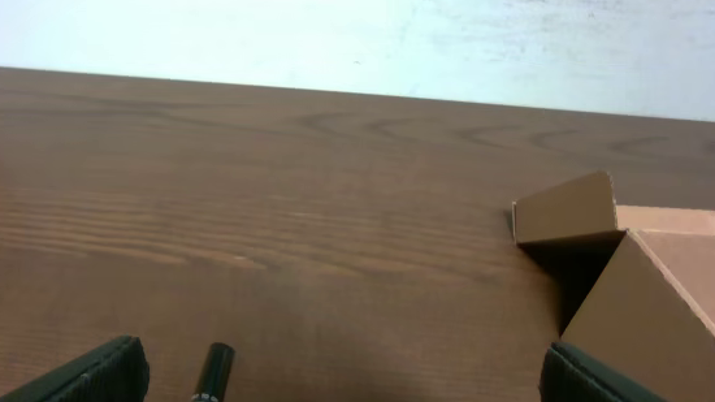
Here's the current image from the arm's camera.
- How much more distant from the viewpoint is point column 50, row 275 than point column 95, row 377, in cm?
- about 22.0 centimeters
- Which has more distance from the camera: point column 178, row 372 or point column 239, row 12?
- point column 239, row 12
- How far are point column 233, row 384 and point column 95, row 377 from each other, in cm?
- about 18.9 centimeters
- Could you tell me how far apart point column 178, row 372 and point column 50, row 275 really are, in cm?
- about 13.5 centimeters
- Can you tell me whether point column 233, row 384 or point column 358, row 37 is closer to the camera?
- point column 233, row 384
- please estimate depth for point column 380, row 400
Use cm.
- about 24.7 centimeters
